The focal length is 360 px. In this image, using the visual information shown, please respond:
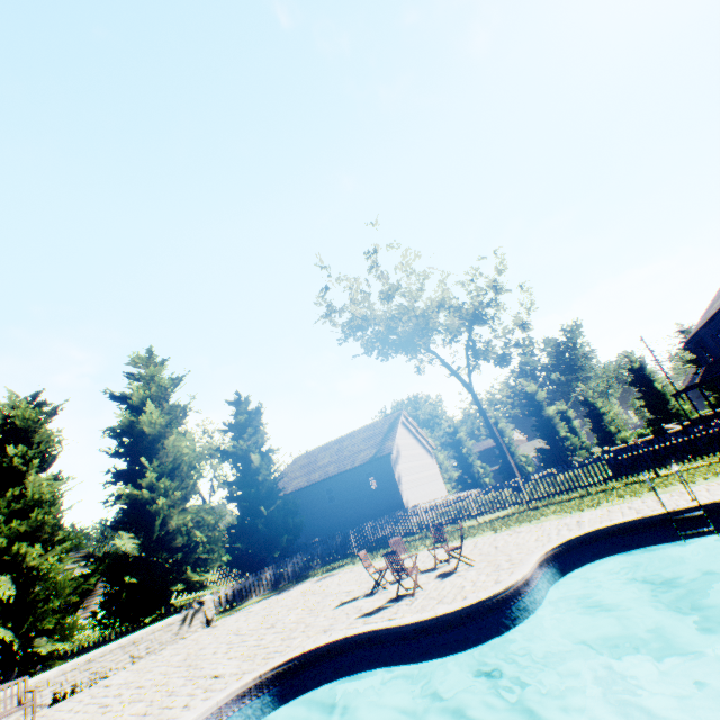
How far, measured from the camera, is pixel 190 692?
24.5 ft

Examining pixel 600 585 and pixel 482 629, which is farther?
pixel 600 585

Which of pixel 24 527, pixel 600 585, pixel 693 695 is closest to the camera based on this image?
pixel 693 695

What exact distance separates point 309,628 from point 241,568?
49.8 feet

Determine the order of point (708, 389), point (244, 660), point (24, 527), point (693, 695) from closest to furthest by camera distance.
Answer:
point (693, 695)
point (244, 660)
point (24, 527)
point (708, 389)

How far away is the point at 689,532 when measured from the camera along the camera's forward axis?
8.66m

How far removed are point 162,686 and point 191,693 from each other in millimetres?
1775

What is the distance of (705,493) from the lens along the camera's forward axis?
9.66 metres

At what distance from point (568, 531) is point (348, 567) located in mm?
10995

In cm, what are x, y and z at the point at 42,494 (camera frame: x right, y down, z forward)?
(-1165, 493, 1320)

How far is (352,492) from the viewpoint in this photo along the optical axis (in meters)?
34.3

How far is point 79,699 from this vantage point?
970 cm

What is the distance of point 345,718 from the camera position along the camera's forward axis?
7254 millimetres

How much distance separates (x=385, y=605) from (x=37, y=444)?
14804 millimetres

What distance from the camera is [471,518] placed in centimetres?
1852

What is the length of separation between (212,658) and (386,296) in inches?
927

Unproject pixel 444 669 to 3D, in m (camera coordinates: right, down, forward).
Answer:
(1.63, 5.94, 6.90)

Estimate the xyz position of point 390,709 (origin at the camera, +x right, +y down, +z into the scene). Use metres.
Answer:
(0.61, 6.93, 7.14)

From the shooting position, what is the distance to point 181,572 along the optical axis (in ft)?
50.7

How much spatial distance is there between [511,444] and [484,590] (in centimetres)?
4107

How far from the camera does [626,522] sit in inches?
372

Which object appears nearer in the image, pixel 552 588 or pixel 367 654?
pixel 367 654

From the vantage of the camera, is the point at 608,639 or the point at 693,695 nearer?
the point at 693,695
